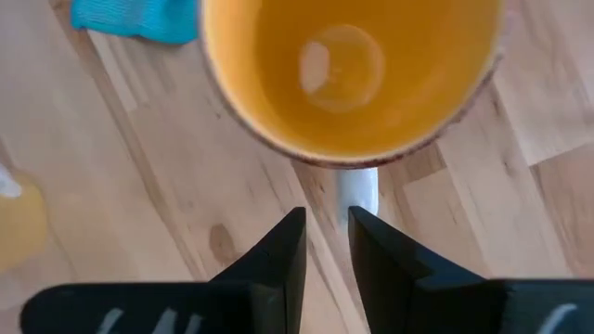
### If the robot was trying to centre the pale handle at pixel (x=11, y=190), did its aim overshoot to the right?
yes

### If you covered the left half of this photo with your hand, would most of the teal cloth at pixel (x=160, y=19) still be visible?
no

